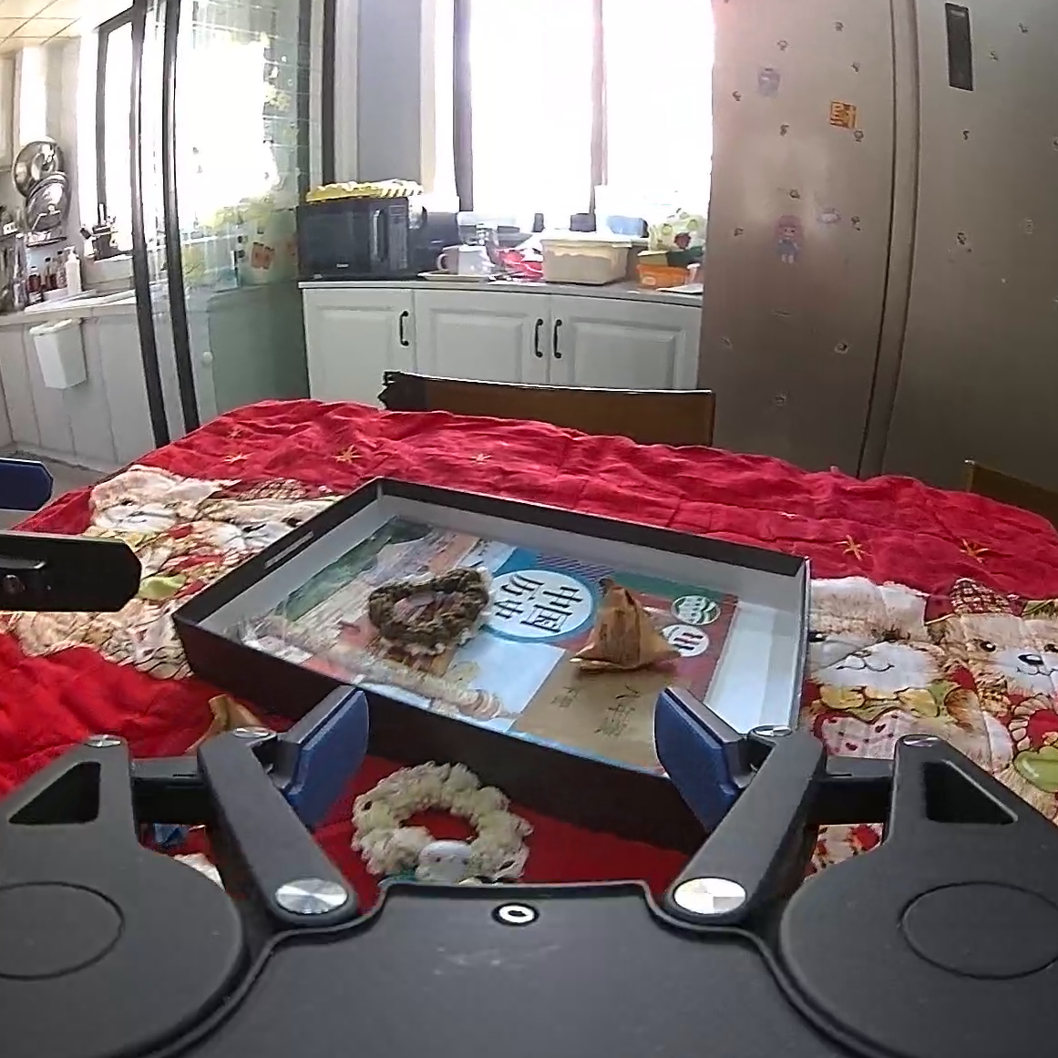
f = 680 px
Q: Coming at the brown bead wreath from the side opposite the tan wrapped packet seen at column 621, row 638: is that the left or right in the camera image?
A. left
B. right
A: A
Q: Turn the photo upside down with a half-turn. Is the tan wrapped packet seen at column 621, row 638 then to the right or left of the brown bead wreath?
A. right
B. left
A: B
